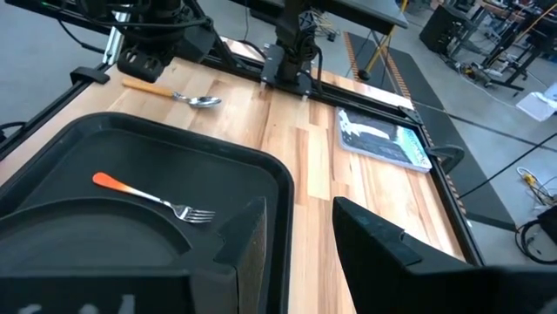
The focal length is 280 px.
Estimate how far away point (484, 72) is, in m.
4.210
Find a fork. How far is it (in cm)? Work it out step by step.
Location: (194, 216)
Endpoints: (92, 178), (210, 220)
Size in pixels = sqrt((210 - 92)**2 + (220 - 178)**2) = 125 px
Physical size ~ 16.8 cm
Distance from the camera = focal length * physical size / size in pixels = 280 * 16.8 / 125 = 37.6 cm
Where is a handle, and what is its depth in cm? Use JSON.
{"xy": [155, 90], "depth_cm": 54.7}
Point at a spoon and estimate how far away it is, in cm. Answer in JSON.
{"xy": [205, 101], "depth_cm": 55.4}
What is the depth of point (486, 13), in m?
4.251
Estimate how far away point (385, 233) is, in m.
0.073
